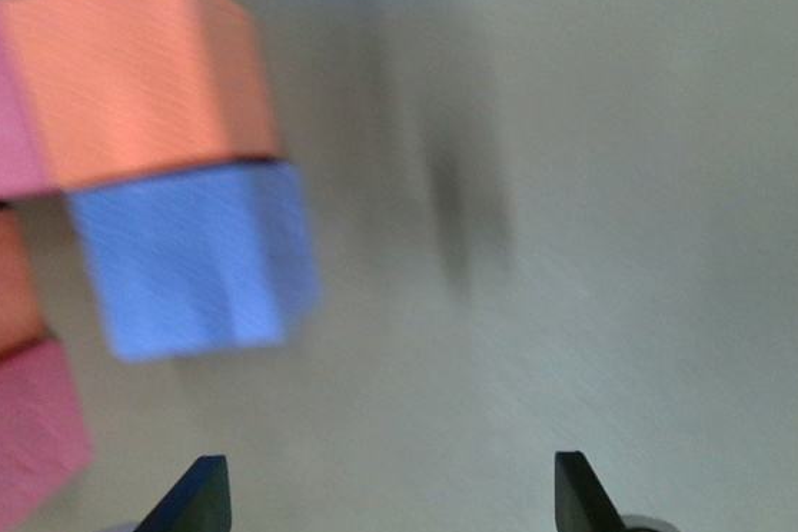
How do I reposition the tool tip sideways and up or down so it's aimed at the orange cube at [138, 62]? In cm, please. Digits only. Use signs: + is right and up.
(-7.9, 11.9)
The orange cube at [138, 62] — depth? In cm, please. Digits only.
17.0
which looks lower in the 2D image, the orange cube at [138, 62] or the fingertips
the fingertips
